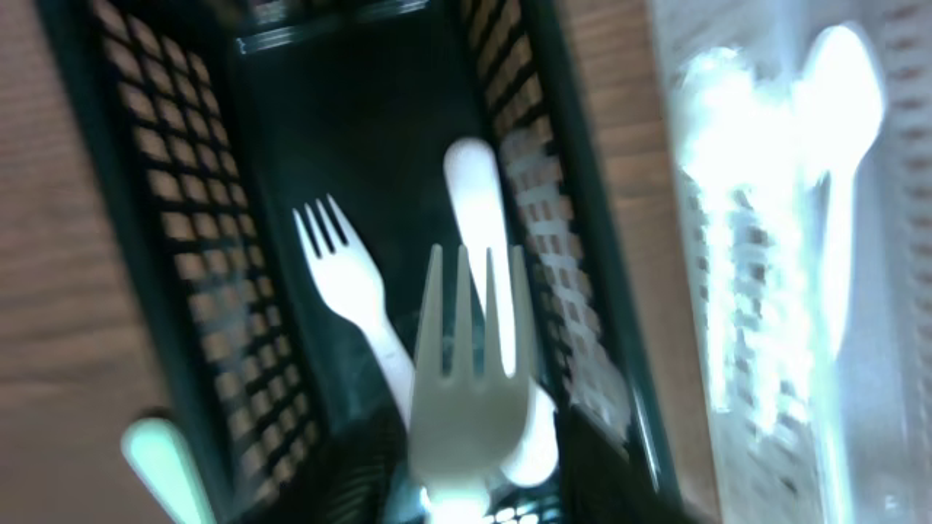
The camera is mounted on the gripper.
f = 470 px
* **the fork at pixel (341,267) along-axis distance ahead of gripper:** 0.107 meters.
* **the fork at pixel (341,267) horizontal offset from tool tip:** Left 0.053 meters.
